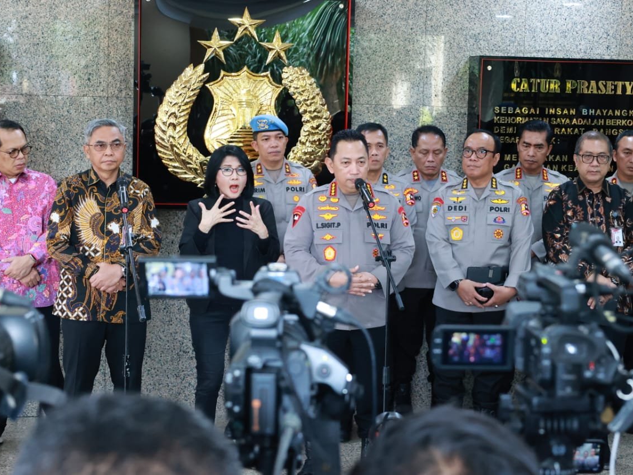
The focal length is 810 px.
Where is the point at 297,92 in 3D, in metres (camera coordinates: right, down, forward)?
(-0.11, -0.84, 4.69)

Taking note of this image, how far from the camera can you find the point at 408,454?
0.81 metres

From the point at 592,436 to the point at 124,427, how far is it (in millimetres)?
1394

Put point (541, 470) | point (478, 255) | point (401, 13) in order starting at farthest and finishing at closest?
point (401, 13)
point (478, 255)
point (541, 470)

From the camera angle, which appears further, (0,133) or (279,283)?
(0,133)

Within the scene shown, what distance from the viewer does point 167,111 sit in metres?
4.57

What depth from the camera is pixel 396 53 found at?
484 centimetres

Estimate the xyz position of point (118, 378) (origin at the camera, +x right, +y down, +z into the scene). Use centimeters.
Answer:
(-98, 70, 400)

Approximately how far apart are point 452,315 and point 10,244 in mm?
2276

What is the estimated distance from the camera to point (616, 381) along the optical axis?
176 centimetres

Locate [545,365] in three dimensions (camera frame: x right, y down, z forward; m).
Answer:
(0.49, 0.28, 1.74)

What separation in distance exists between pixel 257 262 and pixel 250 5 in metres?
1.70

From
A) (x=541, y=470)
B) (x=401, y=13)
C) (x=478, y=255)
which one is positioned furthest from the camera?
(x=401, y=13)

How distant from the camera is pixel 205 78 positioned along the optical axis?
462 cm

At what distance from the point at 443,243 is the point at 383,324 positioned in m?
0.56

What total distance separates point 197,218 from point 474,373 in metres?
1.76

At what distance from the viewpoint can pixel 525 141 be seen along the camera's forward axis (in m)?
4.59

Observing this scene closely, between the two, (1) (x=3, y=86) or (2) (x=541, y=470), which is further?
(1) (x=3, y=86)

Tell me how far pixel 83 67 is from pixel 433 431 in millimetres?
4277

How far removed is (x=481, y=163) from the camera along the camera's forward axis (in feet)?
13.6

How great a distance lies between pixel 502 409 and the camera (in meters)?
1.83

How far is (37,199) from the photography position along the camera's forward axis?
13.7 feet

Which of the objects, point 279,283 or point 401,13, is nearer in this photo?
point 279,283
